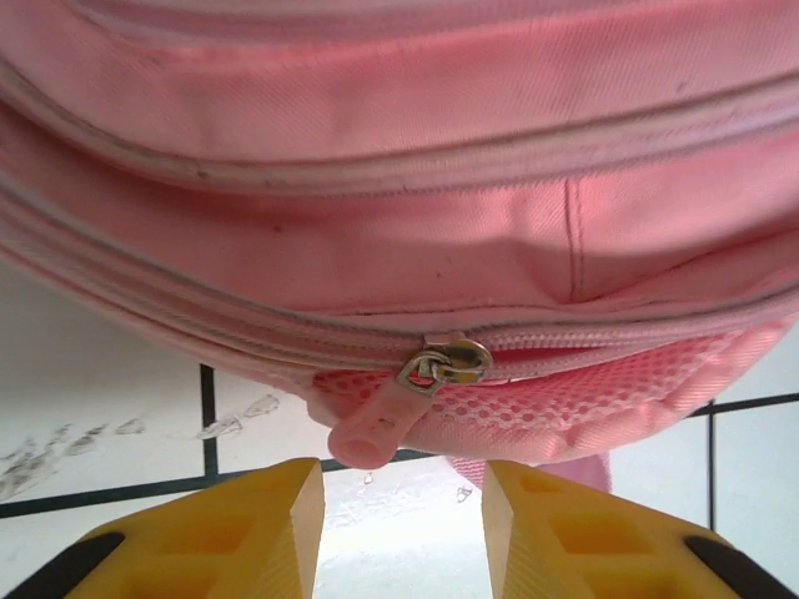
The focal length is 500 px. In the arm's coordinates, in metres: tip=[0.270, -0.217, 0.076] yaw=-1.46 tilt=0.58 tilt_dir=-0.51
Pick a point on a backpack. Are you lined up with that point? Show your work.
Backpack: at (495, 230)
Spot straight below the gripper: (393, 471)
Error right in the picture ~ 0.024 m
Error up in the picture ~ 0.050 m
Picture right, in the arm's axes = (cos(yaw), sin(yaw)) = (cos(-1.46), sin(-1.46)) = (0.111, -0.994)
Picture up, in the arm's axes = (-sin(yaw), cos(yaw)) = (0.994, 0.111)
Move = error right * picture right + error up * picture up = 0.024 * (0.111, -0.994) + 0.050 * (0.994, 0.111) = (0.052, -0.018) m
Goal = tip + move = (0.270, -0.217) + (0.052, -0.018) = (0.322, -0.235) m
Length of the move = sqrt(0.052**2 + (-0.018)**2) = 0.055 m
Lined up (within 0.02 m)? 0.055 >= 0.02, so no
